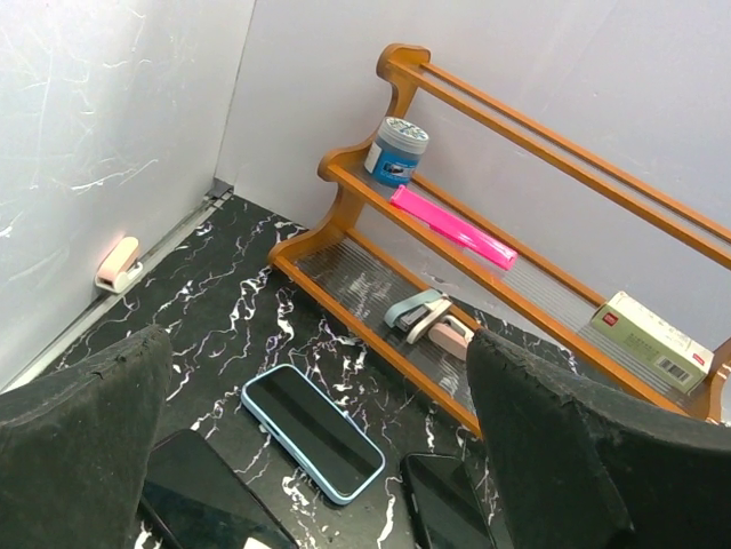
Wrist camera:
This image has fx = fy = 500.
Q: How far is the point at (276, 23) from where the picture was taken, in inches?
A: 26.2 in
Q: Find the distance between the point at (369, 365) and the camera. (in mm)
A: 601 mm
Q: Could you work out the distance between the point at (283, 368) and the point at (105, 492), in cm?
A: 43.1 cm
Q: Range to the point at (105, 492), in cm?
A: 10.1 cm
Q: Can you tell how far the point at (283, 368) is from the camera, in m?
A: 0.527 m
